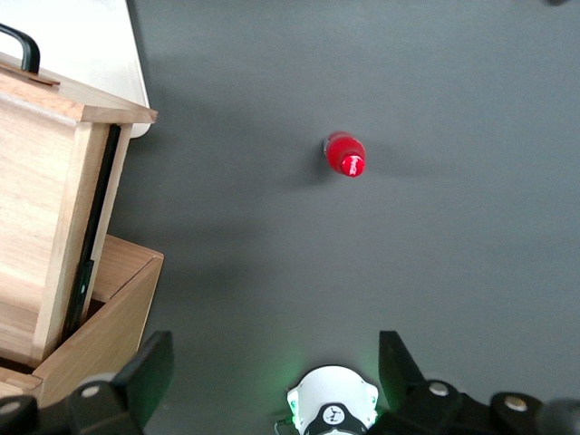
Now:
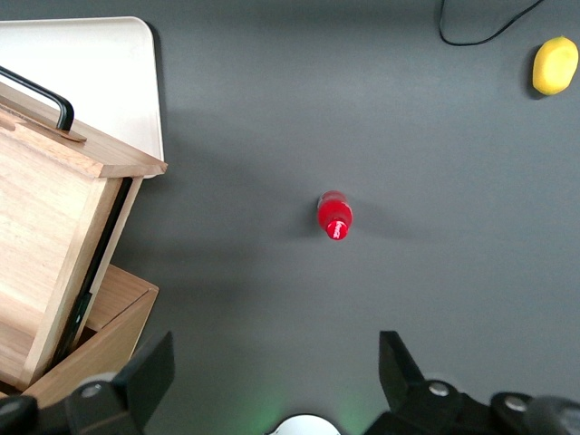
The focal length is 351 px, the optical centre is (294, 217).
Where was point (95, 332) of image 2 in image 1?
[103, 303]
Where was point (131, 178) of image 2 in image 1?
[119, 127]
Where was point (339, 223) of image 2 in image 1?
[354, 157]
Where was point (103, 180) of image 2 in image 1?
[87, 127]
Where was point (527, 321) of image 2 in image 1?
[547, 250]
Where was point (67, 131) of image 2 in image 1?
[35, 74]
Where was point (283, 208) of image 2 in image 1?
[286, 156]
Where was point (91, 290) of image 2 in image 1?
[92, 257]
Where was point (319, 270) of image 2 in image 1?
[330, 219]
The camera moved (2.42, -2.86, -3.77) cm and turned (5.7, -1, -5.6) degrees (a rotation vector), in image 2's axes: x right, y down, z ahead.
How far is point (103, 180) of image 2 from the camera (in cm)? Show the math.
In image 1: (87, 127)
Lens distortion: small
With the camera's turn undone = (87, 127) rotated by (-5.7, 1, 5.6) degrees = (107, 145)
Disparity in y = 145 - 180 = -35 px
Pixels from centre = 145 - 217 = -72 px
Depth = (focal length · move down - pixels from centre · move ahead) / disparity = (351 · (-2.86) - (-72) · (-3.77)) / (-35) = (-1003.86 - 271.44) / (-35) = -1275.3 / (-35) = 36.4 cm
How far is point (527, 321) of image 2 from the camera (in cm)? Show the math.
In image 1: (547, 250)
Lens distortion: small
With the camera's turn undone = (547, 250) rotated by (-5.7, 1, 5.6) degrees = (555, 312)
Disparity in x = 555 - 527 = 28 px
Pixels from centre = 555 - 294 = 261 px
Depth = (focal length · move right - pixels from centre · move ahead) / disparity = (351 · 2.42 - 261 · (-3.77)) / 28 = (849.42 - (-983.97)) / 28 = 1833.39 / 28 = 65.5 cm
